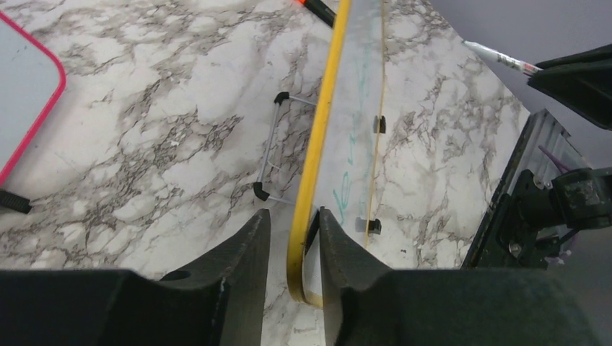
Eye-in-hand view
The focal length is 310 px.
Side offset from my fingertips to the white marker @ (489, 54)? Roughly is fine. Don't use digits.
right one hundred eighty-seven millimetres
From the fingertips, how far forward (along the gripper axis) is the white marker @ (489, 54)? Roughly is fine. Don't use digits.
two hundred six millimetres
